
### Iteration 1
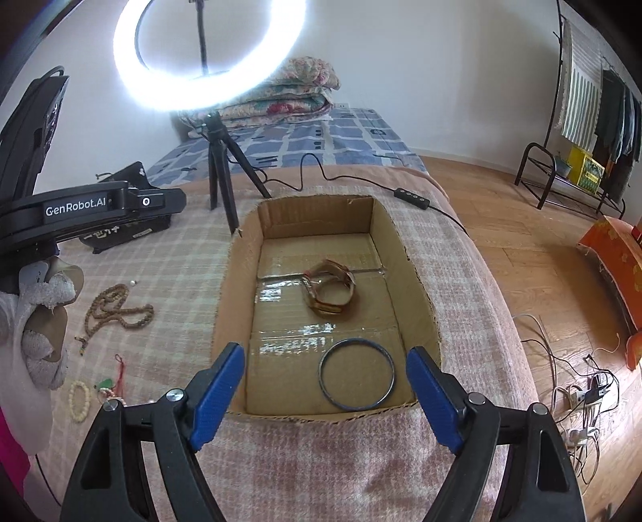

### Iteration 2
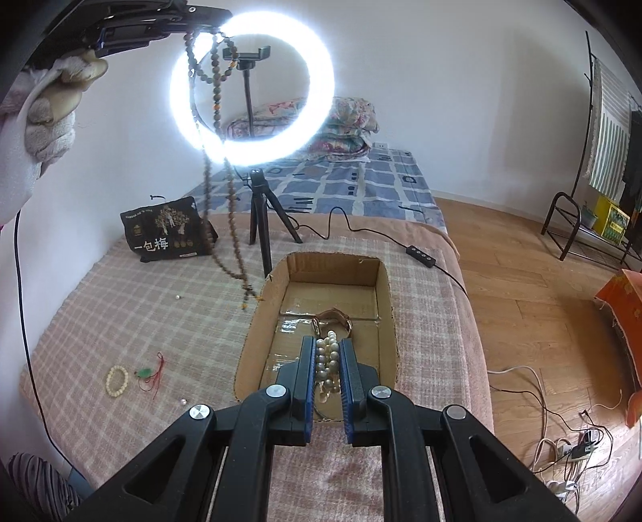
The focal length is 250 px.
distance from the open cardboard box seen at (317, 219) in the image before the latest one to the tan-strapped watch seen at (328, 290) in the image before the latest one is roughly 11.1cm
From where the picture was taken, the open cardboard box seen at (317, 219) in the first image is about 33.4cm away.
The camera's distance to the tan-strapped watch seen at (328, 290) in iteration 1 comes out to 28.1cm.
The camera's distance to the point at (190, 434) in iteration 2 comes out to 5.0cm.
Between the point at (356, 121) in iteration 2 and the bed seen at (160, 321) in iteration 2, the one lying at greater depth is the point at (356, 121) in iteration 2.
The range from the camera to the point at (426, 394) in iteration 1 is 8.6cm.
